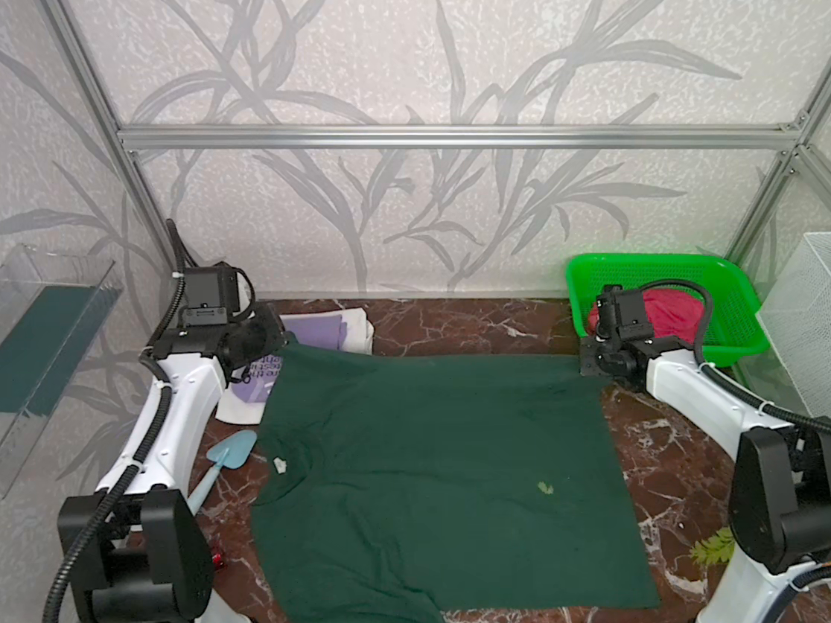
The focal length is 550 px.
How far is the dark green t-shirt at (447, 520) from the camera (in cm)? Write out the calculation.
Actual span ≈ 63.0 cm
Opposite edges: (266, 568), (628, 471)
Apparent span = √((628 - 266)² + (568 - 471)²) = 375 px
Depth = focal length · actual span / apparent span = 550 · 63.0 / 375 = 92.4 cm
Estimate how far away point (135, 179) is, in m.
1.01
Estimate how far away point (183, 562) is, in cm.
44.8
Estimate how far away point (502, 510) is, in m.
0.91
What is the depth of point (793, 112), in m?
0.96
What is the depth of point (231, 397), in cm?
102.7
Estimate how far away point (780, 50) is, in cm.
88.8
